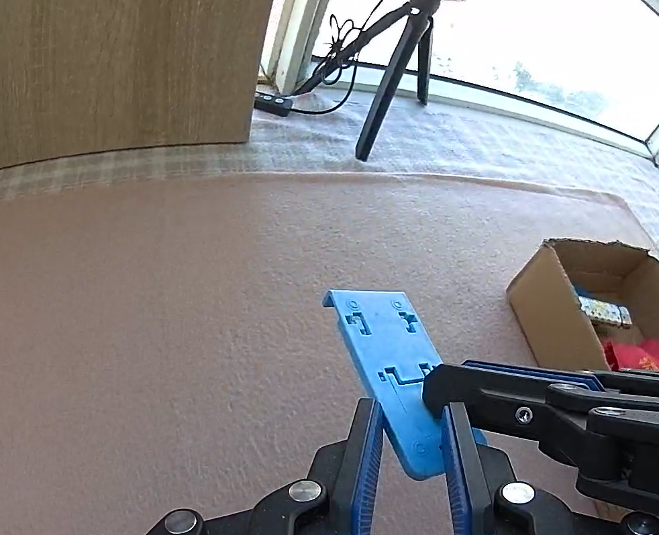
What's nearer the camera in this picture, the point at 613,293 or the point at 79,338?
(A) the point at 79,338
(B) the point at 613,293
(A)
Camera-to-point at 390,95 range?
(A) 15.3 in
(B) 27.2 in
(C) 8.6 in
(A)
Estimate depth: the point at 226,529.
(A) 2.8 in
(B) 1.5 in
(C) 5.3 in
(A)
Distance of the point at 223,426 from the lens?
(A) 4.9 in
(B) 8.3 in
(B)
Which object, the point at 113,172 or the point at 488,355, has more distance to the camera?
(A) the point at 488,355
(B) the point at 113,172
(B)
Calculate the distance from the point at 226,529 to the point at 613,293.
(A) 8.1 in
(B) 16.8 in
(B)
